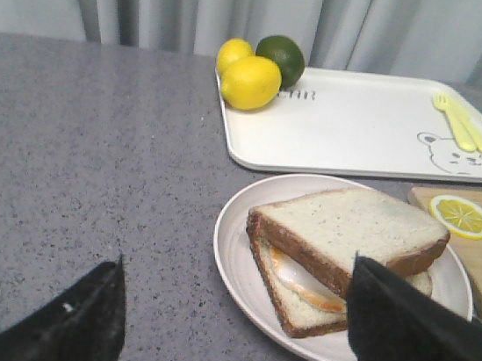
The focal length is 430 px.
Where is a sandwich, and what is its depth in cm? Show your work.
Location: (307, 238)
Edge pixels: (262, 276), (449, 234)
Size in pixels = √((449 - 262)² + (276 - 234)²) = 192 px
Real size ≈ 14.7 cm
Distance from the camera = focal length · real size / size in pixels = 430 · 14.7 / 192 = 32.9 cm
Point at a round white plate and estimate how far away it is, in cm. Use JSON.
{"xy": [328, 350], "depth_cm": 29.0}
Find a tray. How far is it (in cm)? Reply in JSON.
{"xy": [344, 122], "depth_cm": 56.2}
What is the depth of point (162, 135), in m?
0.48
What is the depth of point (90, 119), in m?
0.48
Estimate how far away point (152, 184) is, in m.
0.41
